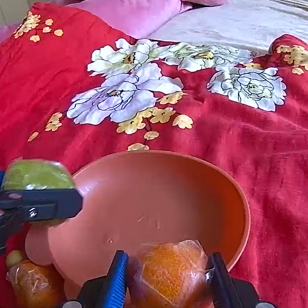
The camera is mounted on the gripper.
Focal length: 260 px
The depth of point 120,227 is 20 cm.
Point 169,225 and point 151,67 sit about 28 cm from each other.
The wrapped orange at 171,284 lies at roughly 9 cm from the camera.
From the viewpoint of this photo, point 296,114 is 27 cm away.
